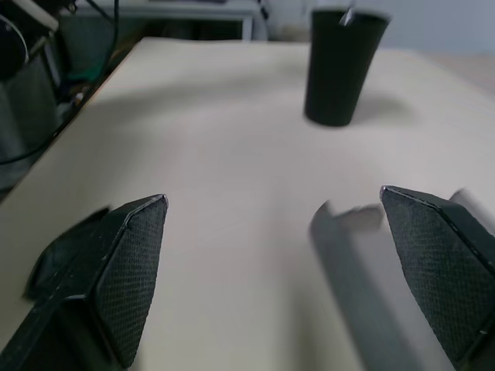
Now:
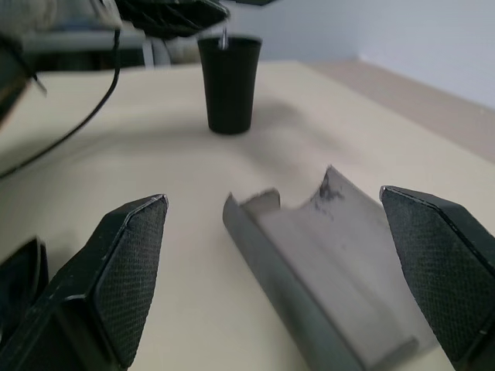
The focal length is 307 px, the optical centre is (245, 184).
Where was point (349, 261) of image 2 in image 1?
hidden
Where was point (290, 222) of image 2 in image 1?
[391, 249]
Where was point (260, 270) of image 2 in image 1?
[348, 306]
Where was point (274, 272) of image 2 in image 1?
[368, 317]
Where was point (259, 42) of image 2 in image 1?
[386, 21]
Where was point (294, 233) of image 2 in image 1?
[395, 264]
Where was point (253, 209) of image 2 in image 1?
[347, 223]
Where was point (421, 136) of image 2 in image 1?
out of view
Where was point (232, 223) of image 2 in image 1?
[320, 237]
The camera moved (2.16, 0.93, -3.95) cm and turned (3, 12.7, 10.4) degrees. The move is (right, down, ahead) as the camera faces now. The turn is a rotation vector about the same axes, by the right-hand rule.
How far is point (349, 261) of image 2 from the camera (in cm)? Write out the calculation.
Match in image 1: hidden, so can't triangulate
Depth ≈ 23.8 cm
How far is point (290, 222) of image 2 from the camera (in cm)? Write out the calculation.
Match in image 1: (391, 249)
Lens distortion: small
Corrected for the turn = (391, 249) rotated by (-3, -12.7, -10.4) degrees = (325, 240)
Parallax in x = 325 - 290 = 35 px
Pixels from centre = 325 - 245 = 80 px
Depth = (focal length · move right - pixels from centre · move ahead) / parallax = (307 · 2.16 - 80 · (-3.95)) / 35 = (663.12 - (-316)) / 35 = 979.12 / 35 = 28.0 cm
